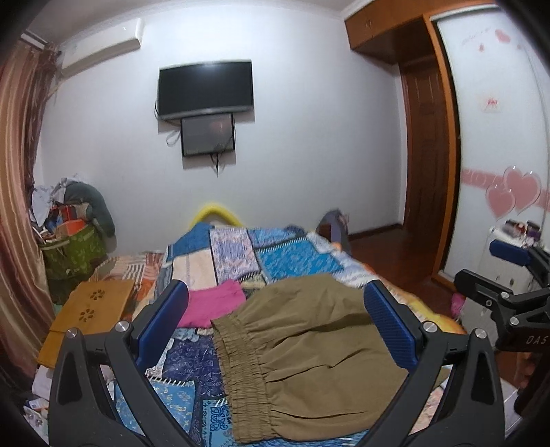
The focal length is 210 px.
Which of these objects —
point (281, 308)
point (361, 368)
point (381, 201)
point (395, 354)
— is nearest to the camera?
point (395, 354)

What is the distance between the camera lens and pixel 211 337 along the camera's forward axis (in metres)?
0.45

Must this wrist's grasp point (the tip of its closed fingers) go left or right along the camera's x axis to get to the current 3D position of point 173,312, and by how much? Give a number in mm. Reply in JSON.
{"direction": "left", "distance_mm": 55}

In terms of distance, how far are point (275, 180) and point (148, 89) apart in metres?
1.34

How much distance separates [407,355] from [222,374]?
33.2cm

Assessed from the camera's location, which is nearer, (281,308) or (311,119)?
(281,308)

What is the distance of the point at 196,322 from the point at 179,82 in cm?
158.3

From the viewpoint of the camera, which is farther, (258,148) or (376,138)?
(376,138)

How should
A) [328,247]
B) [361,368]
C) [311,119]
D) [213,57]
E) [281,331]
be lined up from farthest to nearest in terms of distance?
[311,119] > [213,57] > [328,247] > [281,331] > [361,368]

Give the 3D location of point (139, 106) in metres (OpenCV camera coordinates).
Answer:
(-1.078, -0.905, 1.215)

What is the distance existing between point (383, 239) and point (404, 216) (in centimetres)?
47.7

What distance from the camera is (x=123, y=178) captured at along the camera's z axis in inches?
52.54

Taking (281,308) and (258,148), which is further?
(258,148)

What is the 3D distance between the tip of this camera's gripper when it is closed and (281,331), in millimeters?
295

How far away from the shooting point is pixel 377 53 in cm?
150.2

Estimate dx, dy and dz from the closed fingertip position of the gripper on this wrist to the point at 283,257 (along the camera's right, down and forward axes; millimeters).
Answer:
(27, 102, 655)

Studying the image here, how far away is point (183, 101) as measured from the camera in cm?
127.0

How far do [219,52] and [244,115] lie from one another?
63.3 centimetres

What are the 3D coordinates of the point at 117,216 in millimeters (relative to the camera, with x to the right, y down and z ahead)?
(-1309, -37, 1385)

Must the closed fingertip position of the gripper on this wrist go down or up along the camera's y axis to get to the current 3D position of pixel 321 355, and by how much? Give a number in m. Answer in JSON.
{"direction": "down", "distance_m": 0.196}

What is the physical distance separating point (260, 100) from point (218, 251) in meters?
1.30

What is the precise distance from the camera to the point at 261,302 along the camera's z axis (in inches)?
18.19

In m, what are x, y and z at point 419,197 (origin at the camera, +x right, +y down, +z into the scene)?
(1.593, -0.269, 1.954)

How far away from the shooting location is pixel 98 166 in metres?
1.22

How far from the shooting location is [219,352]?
13.26 inches

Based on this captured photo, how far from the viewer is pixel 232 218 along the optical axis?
5.556 ft

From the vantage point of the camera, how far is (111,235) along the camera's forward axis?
4.476 ft
